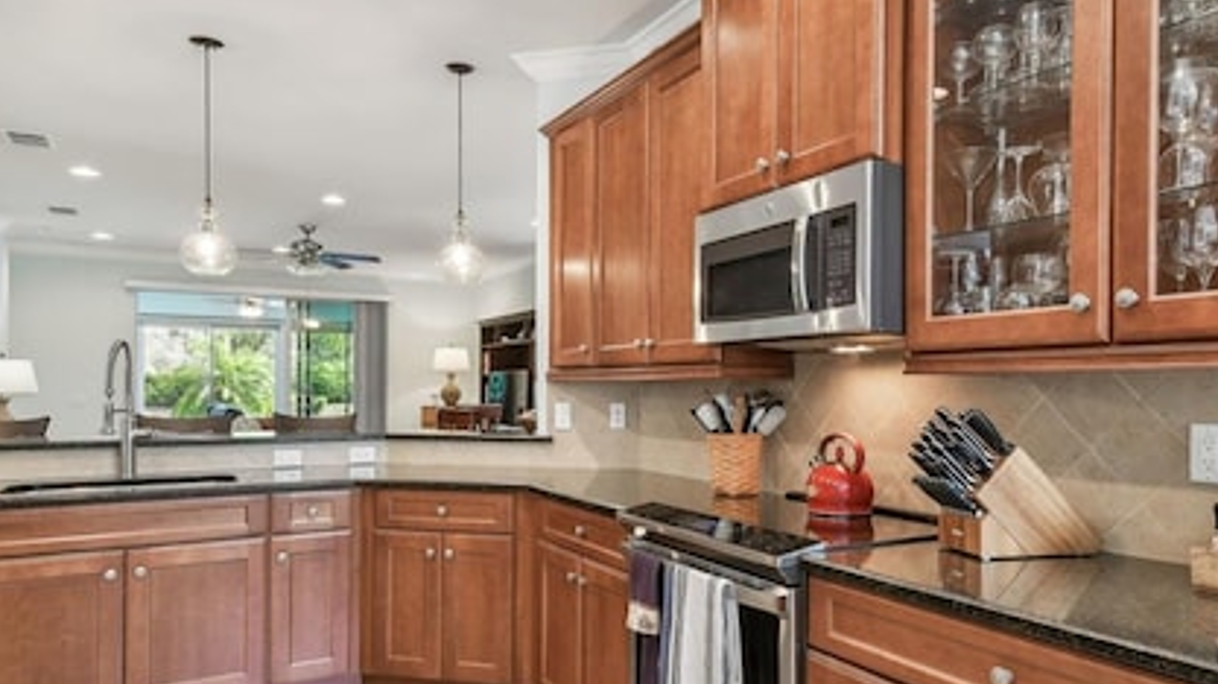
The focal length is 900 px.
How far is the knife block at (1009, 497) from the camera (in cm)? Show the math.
Opposite edges: (938, 534), (1098, 535)
Real size: about 33.9 cm
Size in the image = sqrt((1098 - 938)^2 + (535 - 534)^2) = 160 px
Depth = focal length * real size / size in the image = 900 * 33.9 / 160 = 190.7 cm
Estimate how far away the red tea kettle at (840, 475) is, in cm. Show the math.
Opposite edges: (840, 432), (840, 518)
Real size: about 24.3 cm
Size in the image = 518 - 432 = 86 px
Depth = focal length * real size / size in the image = 900 * 24.3 / 86 = 254.3 cm
